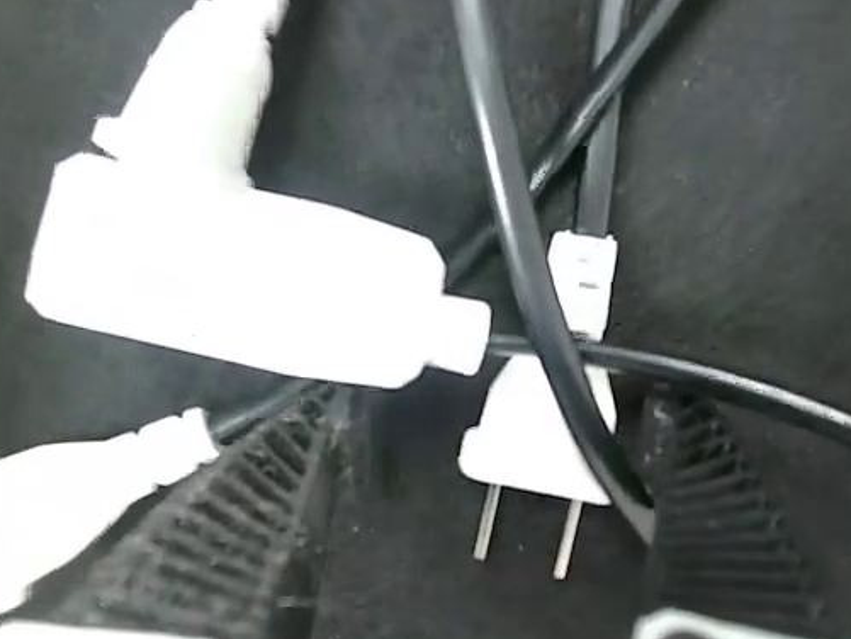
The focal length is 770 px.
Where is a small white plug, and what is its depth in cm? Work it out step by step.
Pixel: (22, 512)
Opposite edges: (5, 459), (77, 555)
Size in pixels = √((77 - 5)² + (555 - 459)²) = 120 px
True size ≈ 2.0 cm
Distance = focal length × true size / size in pixels = 770 × 2.0 / 120 = 12.8 cm
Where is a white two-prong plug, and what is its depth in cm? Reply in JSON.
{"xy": [522, 446], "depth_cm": 11.5}
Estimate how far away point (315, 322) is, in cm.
9.7
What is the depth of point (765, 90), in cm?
11.4
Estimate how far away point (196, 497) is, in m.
0.10
